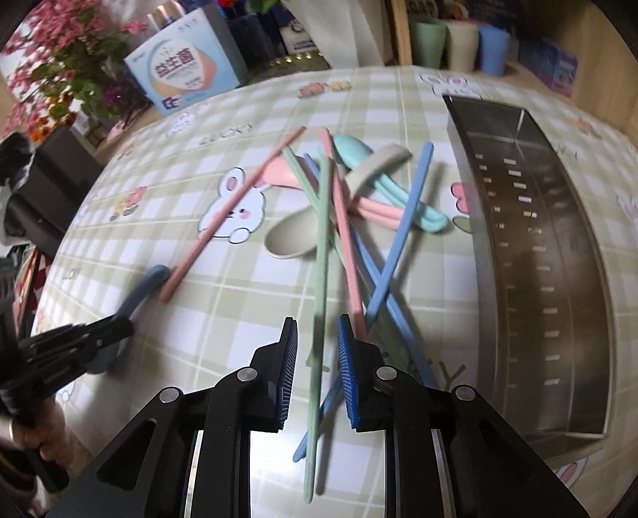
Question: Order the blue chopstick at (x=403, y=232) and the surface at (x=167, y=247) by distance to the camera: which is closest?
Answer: blue chopstick at (x=403, y=232)

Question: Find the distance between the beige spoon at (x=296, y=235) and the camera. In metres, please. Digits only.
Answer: 0.174

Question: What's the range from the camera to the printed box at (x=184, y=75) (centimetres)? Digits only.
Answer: 43.3

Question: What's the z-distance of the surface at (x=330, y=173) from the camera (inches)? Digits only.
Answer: 6.9

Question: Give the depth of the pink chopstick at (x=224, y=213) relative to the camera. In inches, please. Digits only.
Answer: 8.6

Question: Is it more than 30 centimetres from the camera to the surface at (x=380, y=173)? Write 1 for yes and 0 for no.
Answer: 0

